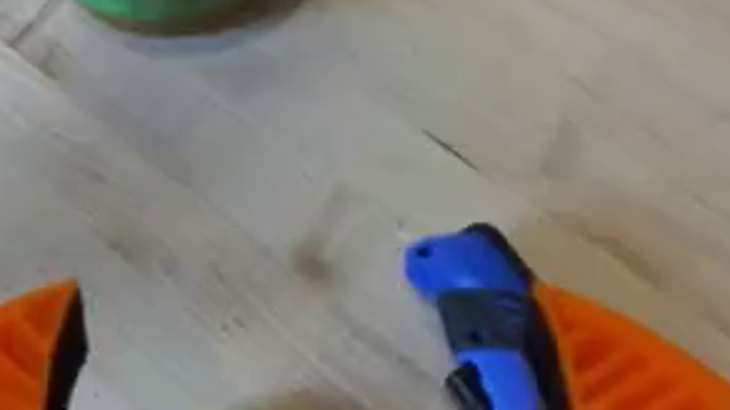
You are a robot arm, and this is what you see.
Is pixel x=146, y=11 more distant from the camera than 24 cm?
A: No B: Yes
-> B
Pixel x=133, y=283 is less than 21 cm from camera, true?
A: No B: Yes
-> A
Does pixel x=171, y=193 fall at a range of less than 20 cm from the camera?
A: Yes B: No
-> B
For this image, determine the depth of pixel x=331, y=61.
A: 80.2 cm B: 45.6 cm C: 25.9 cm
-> B
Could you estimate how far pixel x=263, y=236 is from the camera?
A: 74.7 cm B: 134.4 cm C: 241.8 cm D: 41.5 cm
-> D
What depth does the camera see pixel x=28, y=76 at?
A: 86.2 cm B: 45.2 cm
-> B
